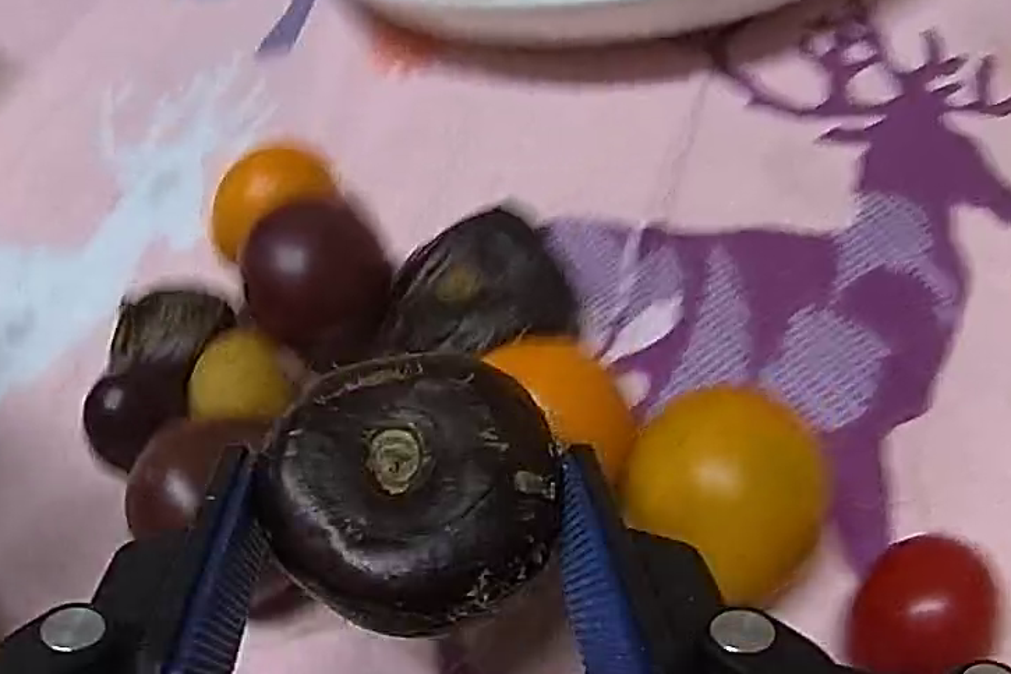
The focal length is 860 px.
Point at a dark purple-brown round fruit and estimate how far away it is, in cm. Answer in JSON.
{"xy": [407, 517], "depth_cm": 10.4}
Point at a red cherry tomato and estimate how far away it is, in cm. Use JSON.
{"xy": [923, 607], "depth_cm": 10.4}
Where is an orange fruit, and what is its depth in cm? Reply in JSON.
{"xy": [728, 489], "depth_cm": 12.6}
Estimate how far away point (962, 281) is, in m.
0.165
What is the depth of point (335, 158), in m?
0.260
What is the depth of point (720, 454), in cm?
12.9
